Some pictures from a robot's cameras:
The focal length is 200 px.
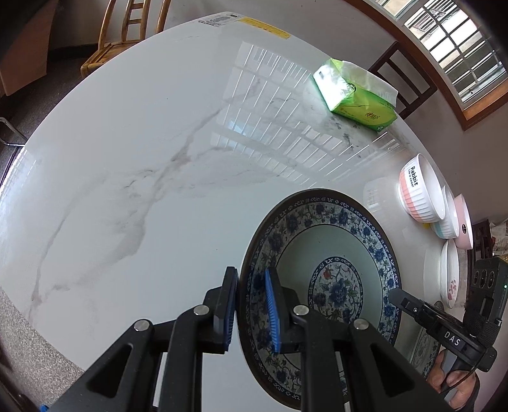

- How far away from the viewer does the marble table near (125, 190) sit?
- 5.1 inches
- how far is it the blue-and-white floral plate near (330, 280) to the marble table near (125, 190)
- 7.4 inches
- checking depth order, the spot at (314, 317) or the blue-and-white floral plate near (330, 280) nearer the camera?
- The spot at (314, 317)
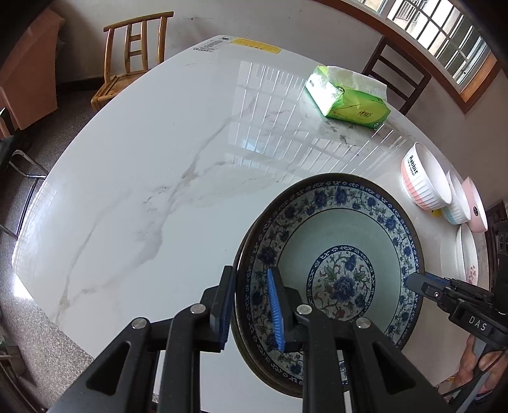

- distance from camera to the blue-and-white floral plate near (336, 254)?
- 6.1 inches
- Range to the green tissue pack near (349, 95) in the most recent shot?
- 8.9 inches
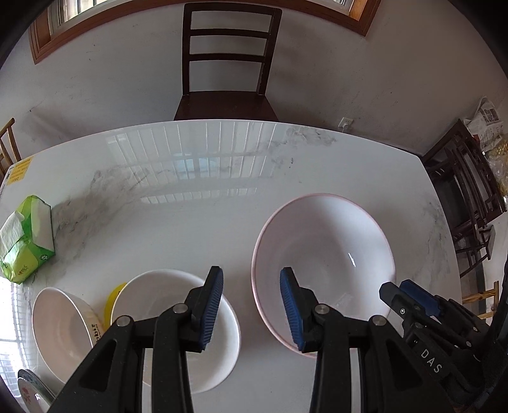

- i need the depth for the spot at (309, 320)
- 2.8 inches
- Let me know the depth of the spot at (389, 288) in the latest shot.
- 5.3 inches
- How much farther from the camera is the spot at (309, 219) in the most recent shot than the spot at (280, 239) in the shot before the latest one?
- 1.3 inches
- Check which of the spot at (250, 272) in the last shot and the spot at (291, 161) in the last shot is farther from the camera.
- The spot at (291, 161) in the last shot
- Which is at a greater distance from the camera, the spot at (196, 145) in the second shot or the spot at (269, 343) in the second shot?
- The spot at (196, 145) in the second shot
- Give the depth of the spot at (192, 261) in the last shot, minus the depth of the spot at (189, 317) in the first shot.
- 5.8 inches
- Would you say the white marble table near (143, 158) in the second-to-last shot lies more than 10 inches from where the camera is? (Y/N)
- N
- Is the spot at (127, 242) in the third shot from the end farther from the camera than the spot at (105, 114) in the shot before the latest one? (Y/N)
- N
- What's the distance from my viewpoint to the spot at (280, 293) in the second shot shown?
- 3.5 inches
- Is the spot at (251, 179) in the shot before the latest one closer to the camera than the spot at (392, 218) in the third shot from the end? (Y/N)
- Y
